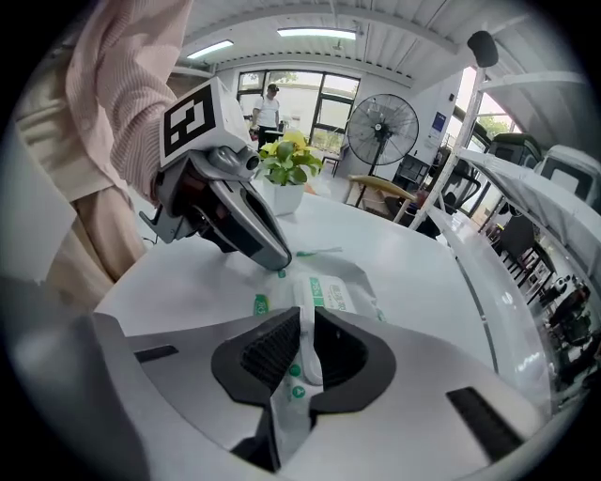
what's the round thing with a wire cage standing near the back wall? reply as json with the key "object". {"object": "fan"}
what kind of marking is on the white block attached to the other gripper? it has a black and white square marker pattern, like a fiducial tag.
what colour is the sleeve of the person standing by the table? the sleeve is light pink.
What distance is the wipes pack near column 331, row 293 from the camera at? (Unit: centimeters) I'd say 13.9 cm.
